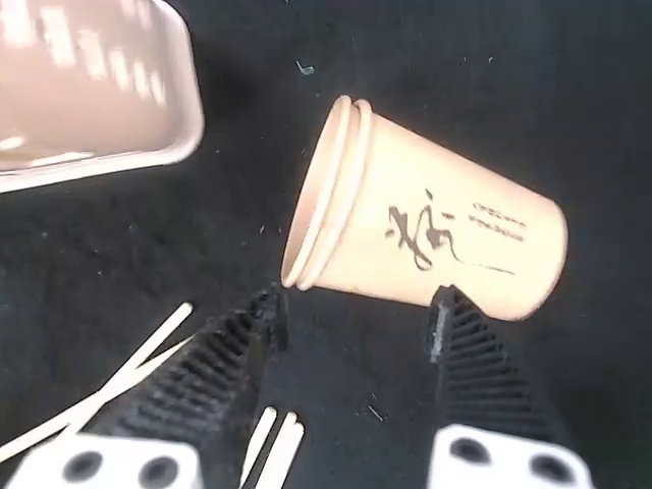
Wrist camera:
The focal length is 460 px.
[request] What's the depth to the spot at column 46, row 422, in cm?
[reply] 23.6 cm.
[request] How far does the spot at column 397, row 160 lie from the point of view of this shot, in cm?
[reply] 14.7 cm.
[request] How far is the spot at column 370, row 90 from where the picture was taken, in cm?
[reply] 20.5 cm.
